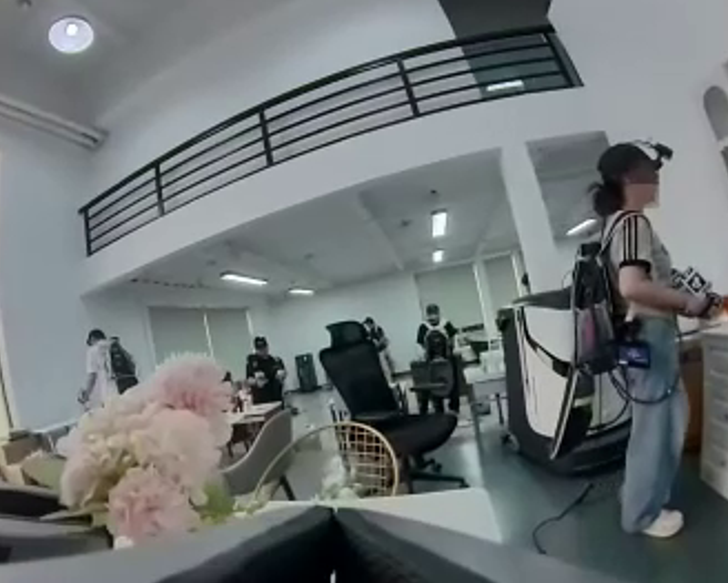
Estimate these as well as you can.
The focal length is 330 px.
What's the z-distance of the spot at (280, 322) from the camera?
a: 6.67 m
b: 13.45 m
a: 6.67 m
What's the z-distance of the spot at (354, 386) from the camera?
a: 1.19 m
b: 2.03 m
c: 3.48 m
b: 2.03 m
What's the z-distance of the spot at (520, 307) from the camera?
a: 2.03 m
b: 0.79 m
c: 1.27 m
a: 2.03 m
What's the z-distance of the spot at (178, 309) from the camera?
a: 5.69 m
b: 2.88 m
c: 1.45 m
a: 5.69 m
